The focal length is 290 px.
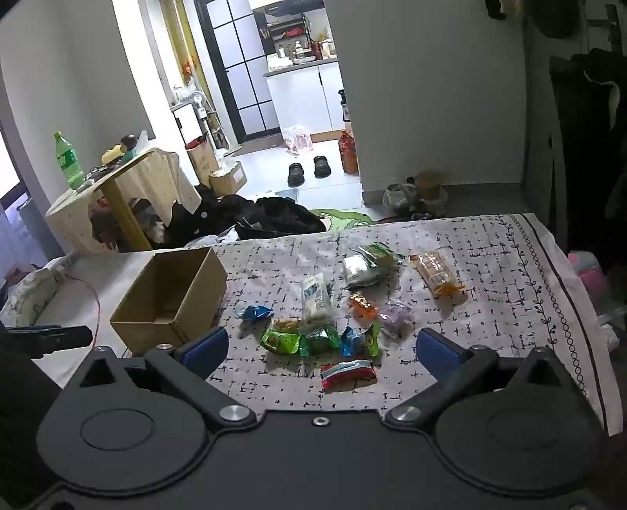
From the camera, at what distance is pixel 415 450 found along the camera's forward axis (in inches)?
1.76

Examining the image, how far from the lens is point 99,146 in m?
1.488

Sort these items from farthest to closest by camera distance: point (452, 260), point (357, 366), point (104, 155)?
point (104, 155)
point (452, 260)
point (357, 366)

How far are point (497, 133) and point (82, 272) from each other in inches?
75.88

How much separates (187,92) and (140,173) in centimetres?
206.8

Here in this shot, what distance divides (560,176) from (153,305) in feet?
2.659

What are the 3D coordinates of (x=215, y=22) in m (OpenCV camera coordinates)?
(-1.154, -2.554, 2.257)

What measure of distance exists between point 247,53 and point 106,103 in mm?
1774

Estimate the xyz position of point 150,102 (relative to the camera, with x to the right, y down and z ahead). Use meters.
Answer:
(-1.045, -0.955, 1.383)

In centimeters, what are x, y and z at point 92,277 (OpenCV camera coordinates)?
(-77.2, 6.5, 76.7)

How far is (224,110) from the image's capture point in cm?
291.1

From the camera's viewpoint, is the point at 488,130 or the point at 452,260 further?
the point at 488,130

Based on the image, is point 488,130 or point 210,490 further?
point 488,130

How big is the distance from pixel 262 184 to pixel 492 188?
1557 millimetres

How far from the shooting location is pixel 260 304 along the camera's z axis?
1.737ft

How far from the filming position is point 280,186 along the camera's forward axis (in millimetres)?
2009

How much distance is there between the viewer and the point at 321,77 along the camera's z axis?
7.181 feet

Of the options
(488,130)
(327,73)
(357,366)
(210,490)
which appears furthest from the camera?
(327,73)

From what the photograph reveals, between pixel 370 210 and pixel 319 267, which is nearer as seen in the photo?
pixel 319 267

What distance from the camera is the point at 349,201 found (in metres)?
1.629

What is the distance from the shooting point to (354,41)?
3.423ft

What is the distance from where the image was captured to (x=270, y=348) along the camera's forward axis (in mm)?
415

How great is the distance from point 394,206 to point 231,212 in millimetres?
908
